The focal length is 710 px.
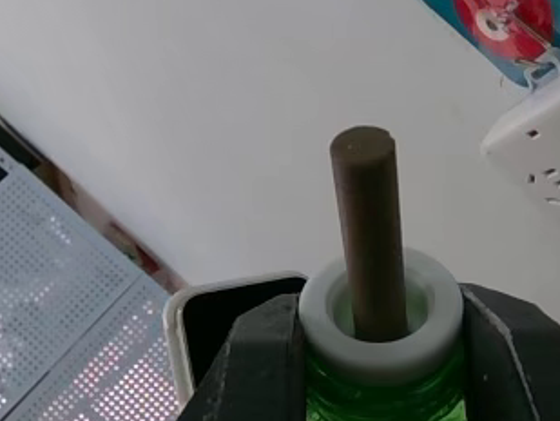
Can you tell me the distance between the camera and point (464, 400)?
89 mm

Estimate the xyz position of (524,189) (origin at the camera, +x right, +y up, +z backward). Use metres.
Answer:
(0.110, 0.009, -0.313)

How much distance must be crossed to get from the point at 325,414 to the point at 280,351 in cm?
1.9

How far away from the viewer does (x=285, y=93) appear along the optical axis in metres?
0.478

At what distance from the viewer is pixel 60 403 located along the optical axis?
1278 mm

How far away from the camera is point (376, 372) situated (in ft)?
0.275

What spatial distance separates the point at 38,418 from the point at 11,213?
36.9 cm

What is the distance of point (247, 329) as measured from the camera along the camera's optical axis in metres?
0.082

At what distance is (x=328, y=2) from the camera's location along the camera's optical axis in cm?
37.6

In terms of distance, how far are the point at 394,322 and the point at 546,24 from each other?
0.774 feet

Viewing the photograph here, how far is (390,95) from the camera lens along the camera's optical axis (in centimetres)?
39.5

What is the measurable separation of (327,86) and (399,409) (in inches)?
14.29

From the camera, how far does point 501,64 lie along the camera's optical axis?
1.041ft

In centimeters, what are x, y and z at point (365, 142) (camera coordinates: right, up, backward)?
(0.9, 0.7, -7.9)

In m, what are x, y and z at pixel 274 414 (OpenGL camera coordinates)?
(-0.001, -0.020, -0.068)

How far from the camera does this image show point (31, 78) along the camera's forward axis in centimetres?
93.0

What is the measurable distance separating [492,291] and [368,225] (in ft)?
0.067
